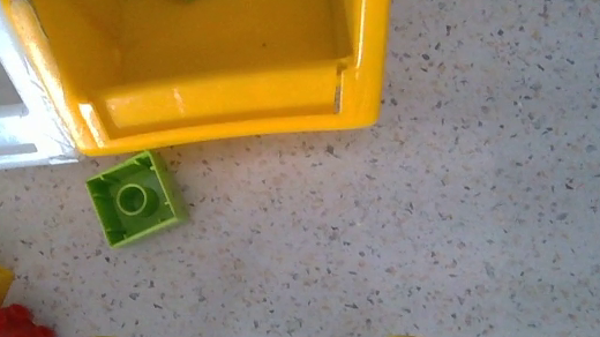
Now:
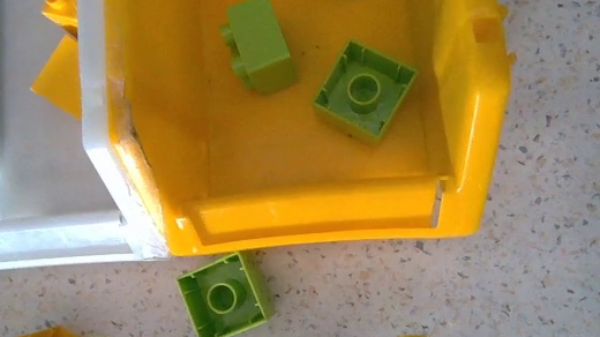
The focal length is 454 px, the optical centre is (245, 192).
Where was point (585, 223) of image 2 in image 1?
[480, 124]
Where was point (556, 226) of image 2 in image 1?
[455, 128]
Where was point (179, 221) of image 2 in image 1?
[83, 107]
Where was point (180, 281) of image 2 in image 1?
[89, 183]
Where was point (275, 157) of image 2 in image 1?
[190, 66]
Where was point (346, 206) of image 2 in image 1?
[252, 91]
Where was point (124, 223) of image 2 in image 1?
[25, 112]
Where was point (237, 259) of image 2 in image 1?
[148, 161]
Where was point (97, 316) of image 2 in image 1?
[5, 236]
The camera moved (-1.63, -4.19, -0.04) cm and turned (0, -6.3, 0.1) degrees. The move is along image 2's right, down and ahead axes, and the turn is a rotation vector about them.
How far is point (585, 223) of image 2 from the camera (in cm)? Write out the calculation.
In image 1: (480, 124)
Lens distortion: small
Without the rotation = (480, 124) rotated by (0, 6.3, -0.1) degrees = (547, 119)
Disparity in y = 119 - 223 = -104 px
Pixels from centre = 119 - 192 = -73 px
Depth = (focal length * move down - pixels from centre * move ahead) / disparity = (454 * (-4.19) - (-73) * (-0.04)) / (-104) = (-1902.26 - 2.92) / (-104) = -1905.18 / (-104) = 18.3 cm
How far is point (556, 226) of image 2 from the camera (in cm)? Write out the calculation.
In image 1: (455, 128)
Lens distortion: small
Without the rotation = (455, 128) rotated by (0, 6.3, -0.1) degrees = (519, 124)
Disparity in y = 124 - 226 = -102 px
Pixels from centre = 124 - 192 = -68 px
Depth = (focal length * move down - pixels from centre * move ahead) / disparity = (454 * (-4.19) - (-68) * (-0.04)) / (-102) = (-1902.26 - 2.72) / (-102) = -1904.98 / (-102) = 18.7 cm
